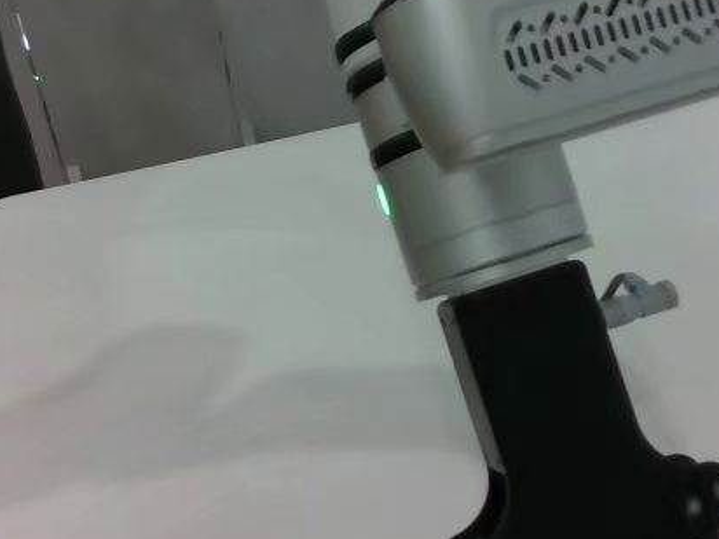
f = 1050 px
Looking through the camera, the spot at pixel (205, 504) is about 464 mm away.
From the lens, the spot at pixel (302, 410) is about 510 mm away.
Of the spot at pixel (308, 435) and the spot at pixel (116, 0), the one sitting further away is the spot at pixel (116, 0).
